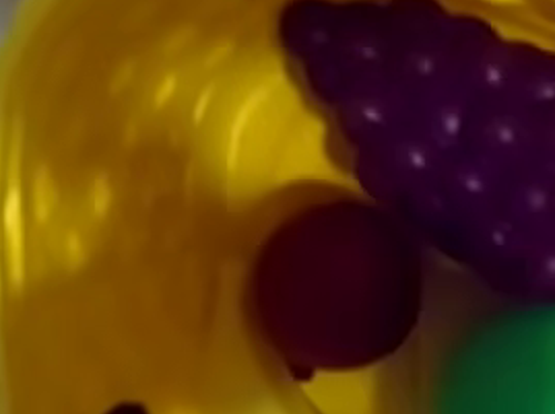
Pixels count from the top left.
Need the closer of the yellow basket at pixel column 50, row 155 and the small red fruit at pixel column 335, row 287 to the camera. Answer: The yellow basket
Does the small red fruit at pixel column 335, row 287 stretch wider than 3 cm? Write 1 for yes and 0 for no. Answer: 1
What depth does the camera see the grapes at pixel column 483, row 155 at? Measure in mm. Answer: Roughly 221 mm
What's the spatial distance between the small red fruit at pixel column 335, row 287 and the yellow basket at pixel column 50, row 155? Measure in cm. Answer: Roughly 9 cm
